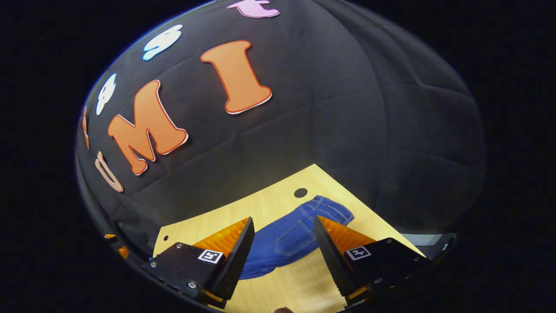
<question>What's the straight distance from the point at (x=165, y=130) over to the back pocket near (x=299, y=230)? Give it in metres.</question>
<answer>0.581 m.</answer>
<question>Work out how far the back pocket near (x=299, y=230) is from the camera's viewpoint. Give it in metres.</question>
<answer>0.356 m.</answer>
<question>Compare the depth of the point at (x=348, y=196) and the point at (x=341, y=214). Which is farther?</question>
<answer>The point at (x=348, y=196).</answer>
